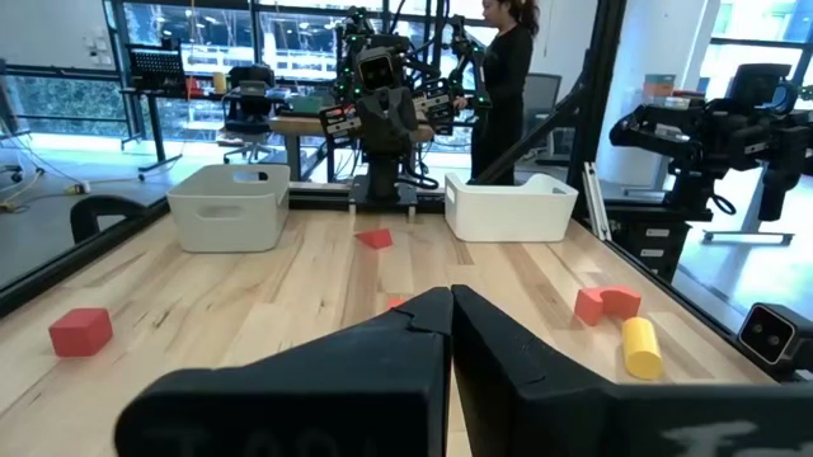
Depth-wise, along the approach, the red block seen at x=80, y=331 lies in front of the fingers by 200 mm.
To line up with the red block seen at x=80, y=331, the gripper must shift left.
